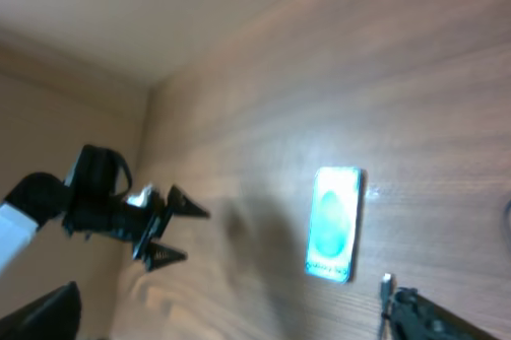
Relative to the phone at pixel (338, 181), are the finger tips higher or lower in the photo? Lower.
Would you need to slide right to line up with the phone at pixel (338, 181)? Yes
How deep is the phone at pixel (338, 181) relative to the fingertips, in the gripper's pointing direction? Approx. 0.342 metres.
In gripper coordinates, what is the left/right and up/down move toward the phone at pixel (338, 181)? 0.140 metres right; 0.116 metres down.
